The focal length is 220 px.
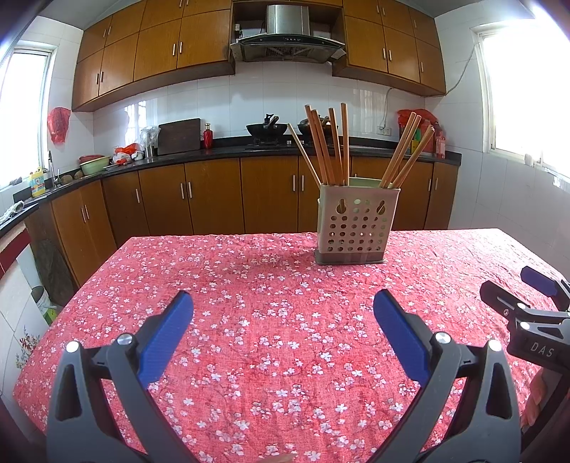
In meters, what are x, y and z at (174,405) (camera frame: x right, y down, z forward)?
(-0.104, 0.163, 0.139)

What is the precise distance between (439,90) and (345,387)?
93.47 inches

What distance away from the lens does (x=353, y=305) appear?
277 mm

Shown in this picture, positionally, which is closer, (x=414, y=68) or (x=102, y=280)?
(x=102, y=280)

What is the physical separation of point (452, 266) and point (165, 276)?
54.5 centimetres

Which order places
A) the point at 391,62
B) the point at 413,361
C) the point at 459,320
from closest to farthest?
1. the point at 413,361
2. the point at 459,320
3. the point at 391,62

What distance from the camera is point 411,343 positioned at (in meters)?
0.07

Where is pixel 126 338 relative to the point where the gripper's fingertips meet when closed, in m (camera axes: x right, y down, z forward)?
(-0.062, 0.007, -0.069)

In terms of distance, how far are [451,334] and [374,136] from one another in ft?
6.79

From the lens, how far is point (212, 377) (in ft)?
0.58

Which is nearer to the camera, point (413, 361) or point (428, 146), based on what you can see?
point (413, 361)

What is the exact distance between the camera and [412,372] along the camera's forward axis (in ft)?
0.20

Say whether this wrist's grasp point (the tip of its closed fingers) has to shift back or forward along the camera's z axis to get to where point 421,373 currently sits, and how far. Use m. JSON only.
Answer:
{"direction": "back", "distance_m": 0.074}

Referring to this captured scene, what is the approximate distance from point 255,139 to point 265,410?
5.372 feet

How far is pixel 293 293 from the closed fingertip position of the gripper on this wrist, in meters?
0.18

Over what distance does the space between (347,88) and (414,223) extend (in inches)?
53.87

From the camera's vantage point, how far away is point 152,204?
134.2cm

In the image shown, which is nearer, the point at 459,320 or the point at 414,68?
the point at 459,320

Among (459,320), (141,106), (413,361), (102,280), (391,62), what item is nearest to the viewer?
(413,361)

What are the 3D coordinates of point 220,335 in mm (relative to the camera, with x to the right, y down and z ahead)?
(-75, 121, 231)

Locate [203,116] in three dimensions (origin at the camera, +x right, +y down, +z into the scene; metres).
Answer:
(-0.703, -1.013, 1.627)

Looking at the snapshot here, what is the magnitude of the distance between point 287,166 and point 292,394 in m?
1.33

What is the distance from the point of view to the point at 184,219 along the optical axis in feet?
4.65

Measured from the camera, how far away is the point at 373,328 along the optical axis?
235 mm

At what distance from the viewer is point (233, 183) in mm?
1364

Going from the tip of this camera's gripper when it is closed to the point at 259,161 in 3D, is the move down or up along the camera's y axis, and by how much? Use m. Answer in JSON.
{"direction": "up", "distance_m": 0.482}

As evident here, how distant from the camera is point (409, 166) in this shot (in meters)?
0.29
